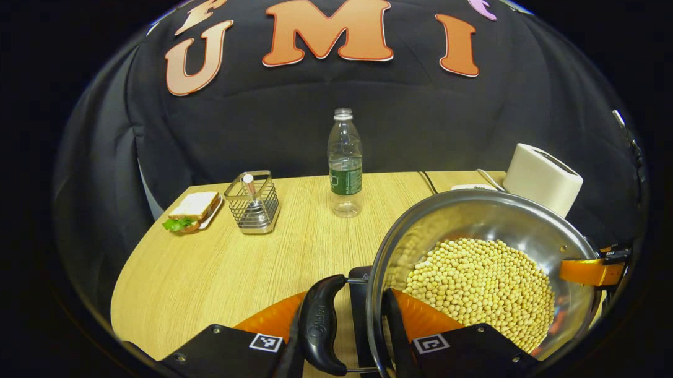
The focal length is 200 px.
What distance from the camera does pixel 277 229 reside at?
0.408 meters

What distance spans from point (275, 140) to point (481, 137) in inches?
27.25

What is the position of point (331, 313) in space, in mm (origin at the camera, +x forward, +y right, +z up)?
(93, -4, -82)

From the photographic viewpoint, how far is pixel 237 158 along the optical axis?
1.918 feet

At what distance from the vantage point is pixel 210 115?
466mm

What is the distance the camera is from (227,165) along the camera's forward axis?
23.67 inches

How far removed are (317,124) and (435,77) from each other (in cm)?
37.8

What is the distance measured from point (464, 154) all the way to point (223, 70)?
2.754ft

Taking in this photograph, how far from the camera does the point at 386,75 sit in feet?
1.401

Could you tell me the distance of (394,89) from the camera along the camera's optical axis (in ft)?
1.483

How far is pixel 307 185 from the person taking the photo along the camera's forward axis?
0.558 meters

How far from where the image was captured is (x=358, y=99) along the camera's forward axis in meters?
0.476

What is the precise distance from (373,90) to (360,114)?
85mm

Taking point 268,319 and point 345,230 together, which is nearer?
point 268,319

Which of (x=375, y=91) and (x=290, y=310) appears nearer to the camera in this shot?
(x=290, y=310)

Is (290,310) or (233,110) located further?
(233,110)

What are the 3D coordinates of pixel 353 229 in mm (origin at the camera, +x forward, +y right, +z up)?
(395, 34, -94)
